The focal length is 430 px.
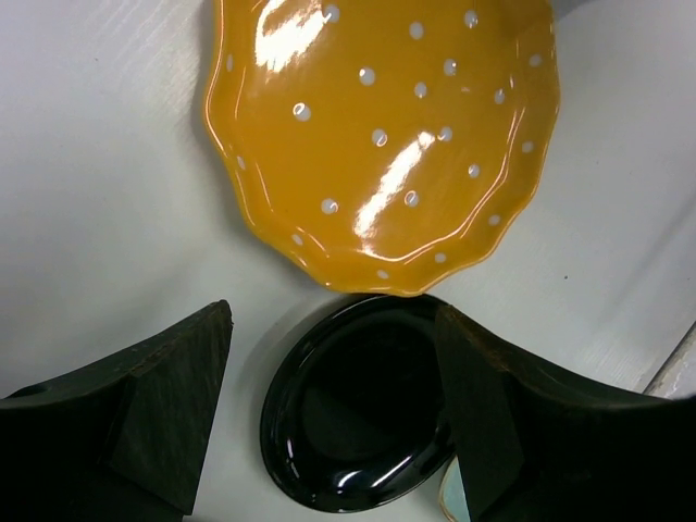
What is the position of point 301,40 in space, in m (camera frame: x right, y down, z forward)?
(-0.024, -0.104, 0.199)

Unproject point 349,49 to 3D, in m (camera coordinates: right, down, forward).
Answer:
(-0.001, -0.104, 0.209)

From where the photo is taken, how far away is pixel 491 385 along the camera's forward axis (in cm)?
9.2

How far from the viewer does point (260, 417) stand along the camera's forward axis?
24.6cm

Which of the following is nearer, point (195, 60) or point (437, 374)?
point (195, 60)

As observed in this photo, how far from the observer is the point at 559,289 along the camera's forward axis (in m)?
0.319

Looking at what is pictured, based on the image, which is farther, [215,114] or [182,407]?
[215,114]

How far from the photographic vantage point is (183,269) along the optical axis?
208mm

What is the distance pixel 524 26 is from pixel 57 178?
24.7 cm

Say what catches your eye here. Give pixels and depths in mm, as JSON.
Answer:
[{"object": "yellow plate", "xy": [381, 141], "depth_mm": 226}, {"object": "small black plate", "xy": [359, 413], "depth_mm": 258}]

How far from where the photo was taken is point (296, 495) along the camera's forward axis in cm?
24.9

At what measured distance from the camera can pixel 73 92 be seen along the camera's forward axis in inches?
6.83

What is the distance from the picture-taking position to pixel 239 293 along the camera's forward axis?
223mm

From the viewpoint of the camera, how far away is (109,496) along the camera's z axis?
0.075 m

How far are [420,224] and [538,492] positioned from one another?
0.184 meters

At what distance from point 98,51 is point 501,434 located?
201 mm

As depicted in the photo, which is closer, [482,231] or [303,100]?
[303,100]

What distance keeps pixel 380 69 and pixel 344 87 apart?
22 millimetres
